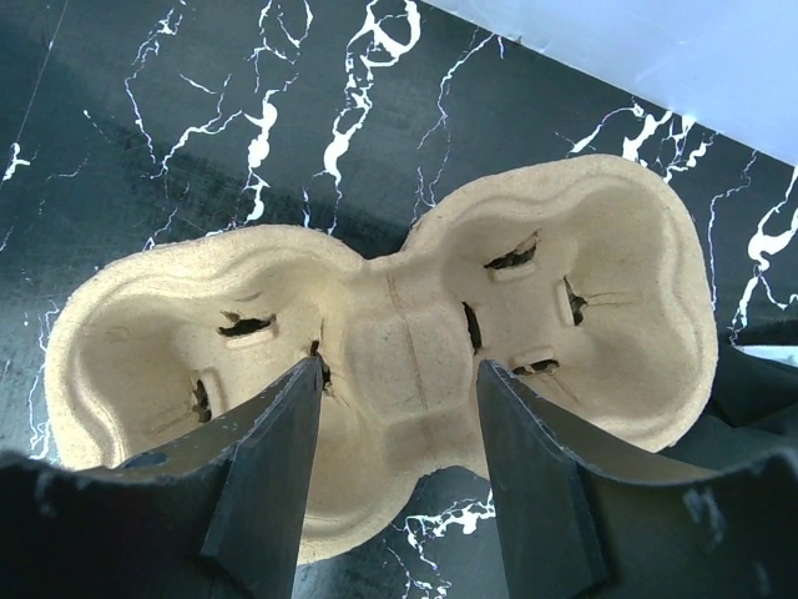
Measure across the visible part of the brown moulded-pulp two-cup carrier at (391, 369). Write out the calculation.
Actual size ~ 21.3 cm
Edges: (58, 442), (708, 301)
Size in pixels = sqrt((708 - 58)**2 + (442 - 301)**2) = 665 px
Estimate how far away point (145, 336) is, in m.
0.164
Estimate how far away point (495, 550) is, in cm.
24.2
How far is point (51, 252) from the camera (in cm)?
20.9
